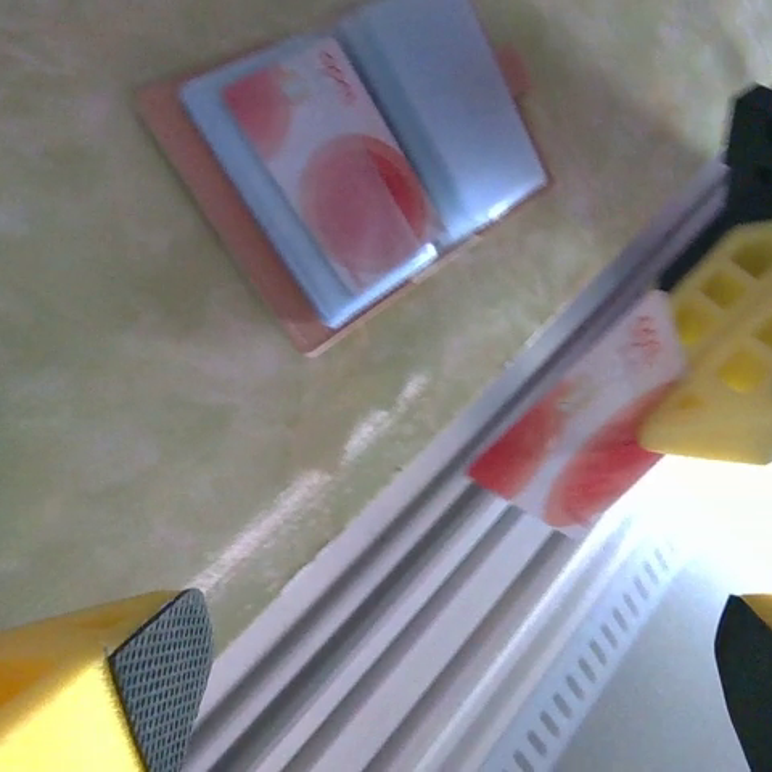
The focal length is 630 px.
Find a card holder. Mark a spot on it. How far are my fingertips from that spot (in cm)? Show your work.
Where the fingertips would meet: at (464, 583), depth: about 9.5 cm
Card holder: at (353, 177), depth: about 24.3 cm
Forward = object depth - fingertip depth = 24.3 - 9.5 = 14.8 cm
Right of the fingertips: about -4.1 cm
Down from the fingertips: about -11.0 cm
Straight-line distance = sqrt(forward^2 + right^2 + down^2) = sqrt(14.8^2 + (-4.1)^2 + (-11.0)^2) = 18.9 cm
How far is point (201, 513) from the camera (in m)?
0.220
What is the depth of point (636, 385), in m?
0.145
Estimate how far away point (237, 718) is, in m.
0.230
